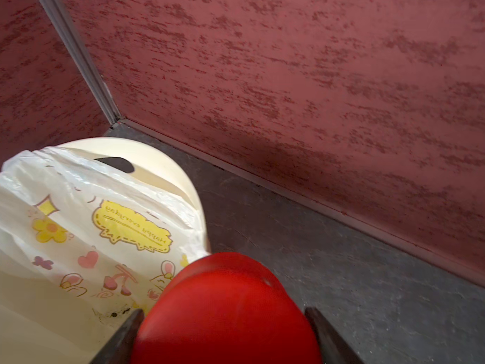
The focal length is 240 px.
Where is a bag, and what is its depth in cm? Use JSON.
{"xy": [63, 245], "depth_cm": 29.4}
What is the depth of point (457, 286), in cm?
40.7
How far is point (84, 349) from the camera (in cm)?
32.5
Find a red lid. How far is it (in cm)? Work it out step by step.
Location: (226, 346)
Edge pixels: (139, 329), (311, 329)
Size in pixels = 311 - 139 = 172 px
True size ≈ 5.7 cm
Distance from the camera = focal length · true size / size in pixels = 240 · 5.7 / 172 = 8.0 cm
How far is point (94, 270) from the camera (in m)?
0.321
